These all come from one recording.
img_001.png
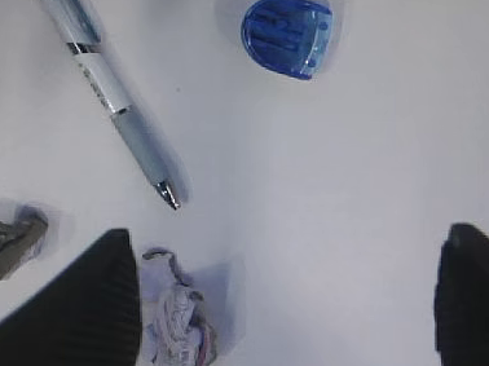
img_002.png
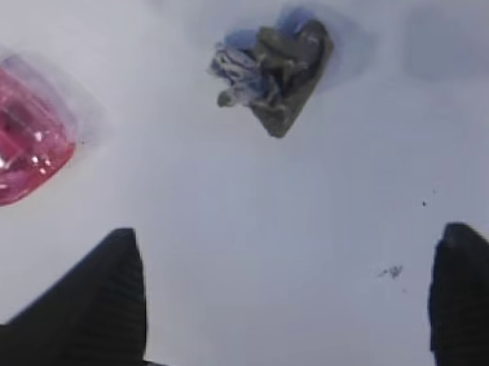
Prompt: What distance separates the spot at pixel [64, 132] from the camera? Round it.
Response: Approximately 20 centimetres.

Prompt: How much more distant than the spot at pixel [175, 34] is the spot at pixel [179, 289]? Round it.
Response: 5 centimetres, approximately.

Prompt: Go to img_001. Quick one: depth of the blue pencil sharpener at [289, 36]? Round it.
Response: About 29 centimetres from the camera.

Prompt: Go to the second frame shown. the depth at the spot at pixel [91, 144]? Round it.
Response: That's 21 centimetres.

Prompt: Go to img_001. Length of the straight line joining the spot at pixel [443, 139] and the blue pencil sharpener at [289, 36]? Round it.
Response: My estimate is 9 centimetres.

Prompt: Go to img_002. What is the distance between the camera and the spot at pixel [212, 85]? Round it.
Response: That's 20 centimetres.

